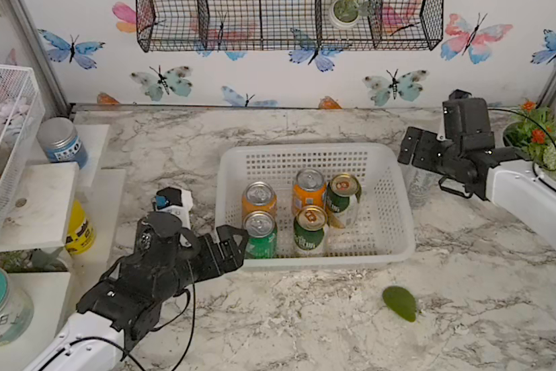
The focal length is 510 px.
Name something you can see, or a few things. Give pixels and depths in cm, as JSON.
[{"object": "green gold beer can", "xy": [310, 221], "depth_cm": 89.3}, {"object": "green soda can", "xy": [260, 238], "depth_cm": 88.0}, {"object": "green leaf", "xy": [399, 299], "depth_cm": 91.9}]
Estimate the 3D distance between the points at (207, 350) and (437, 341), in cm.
39.8
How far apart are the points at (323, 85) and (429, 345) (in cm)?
61.0
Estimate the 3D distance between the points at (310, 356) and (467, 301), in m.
0.31
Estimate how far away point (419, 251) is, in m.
0.99
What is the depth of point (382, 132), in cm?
118.7
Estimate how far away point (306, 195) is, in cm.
95.0
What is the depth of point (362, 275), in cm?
96.0
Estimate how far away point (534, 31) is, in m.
1.10
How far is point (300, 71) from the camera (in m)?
1.18
